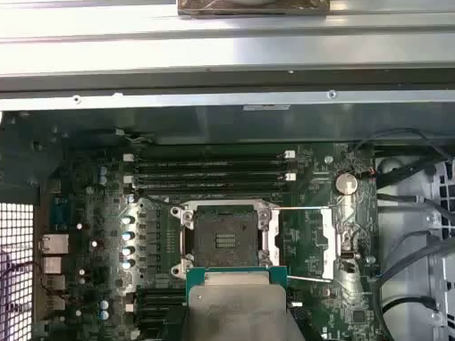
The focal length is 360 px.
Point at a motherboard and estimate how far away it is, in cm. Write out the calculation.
Pixel: (146, 212)
Endpoints: (68, 249), (376, 247)
Size in the image = sqrt((376 - 68)**2 + (249 - 247)**2) = 308 px
True size ~ 28.1 cm
Distance from the camera = focal length * true size / size in the image = 360 * 28.1 / 308 = 32.8 cm
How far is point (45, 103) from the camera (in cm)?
19.2
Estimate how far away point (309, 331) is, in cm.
12.8
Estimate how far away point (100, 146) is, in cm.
33.5
